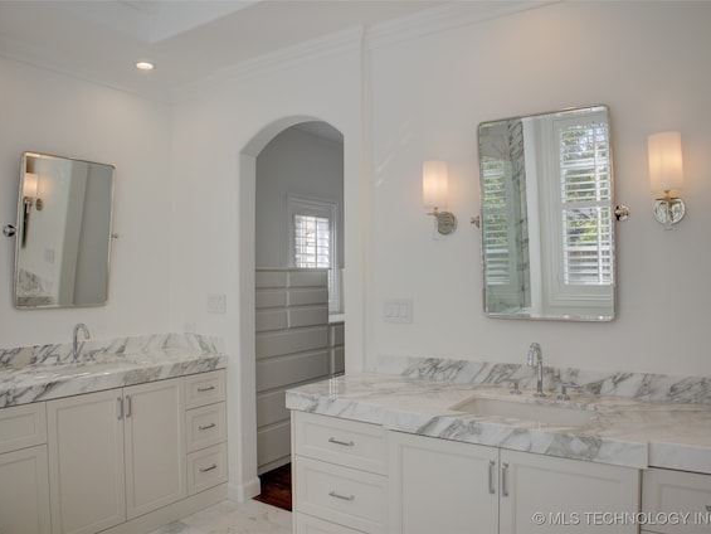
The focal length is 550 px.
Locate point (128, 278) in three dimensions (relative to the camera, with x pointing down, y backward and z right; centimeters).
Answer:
(8, -363, -149)

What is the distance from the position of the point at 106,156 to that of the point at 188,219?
640 millimetres

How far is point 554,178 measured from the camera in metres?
2.40

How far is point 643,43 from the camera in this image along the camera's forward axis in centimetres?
224

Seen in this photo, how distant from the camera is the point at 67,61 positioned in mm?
3282

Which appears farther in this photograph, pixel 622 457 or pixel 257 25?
pixel 257 25

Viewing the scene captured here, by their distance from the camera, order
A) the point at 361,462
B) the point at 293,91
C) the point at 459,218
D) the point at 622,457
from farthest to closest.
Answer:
the point at 293,91, the point at 459,218, the point at 361,462, the point at 622,457

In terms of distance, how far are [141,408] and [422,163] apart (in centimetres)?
203

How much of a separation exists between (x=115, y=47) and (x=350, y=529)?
9.36 feet

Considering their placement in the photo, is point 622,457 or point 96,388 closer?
point 622,457

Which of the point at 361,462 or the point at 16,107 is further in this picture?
the point at 16,107

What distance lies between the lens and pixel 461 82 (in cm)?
269

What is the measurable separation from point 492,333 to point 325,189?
324cm

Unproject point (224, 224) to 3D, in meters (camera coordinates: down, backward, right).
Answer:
(-0.27, -3.57, -0.85)

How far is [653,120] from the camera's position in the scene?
7.26 ft

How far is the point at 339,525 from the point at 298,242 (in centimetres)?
317

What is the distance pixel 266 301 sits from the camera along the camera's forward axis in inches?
153

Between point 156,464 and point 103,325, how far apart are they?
3.12 ft

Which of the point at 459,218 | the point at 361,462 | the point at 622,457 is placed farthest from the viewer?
the point at 459,218

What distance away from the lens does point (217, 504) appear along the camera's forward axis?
3.43 m

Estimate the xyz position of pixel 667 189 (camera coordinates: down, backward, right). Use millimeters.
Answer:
(-295, -2079, 1188)

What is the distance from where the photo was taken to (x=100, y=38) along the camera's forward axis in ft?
9.98

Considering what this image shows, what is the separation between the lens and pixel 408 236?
9.30ft
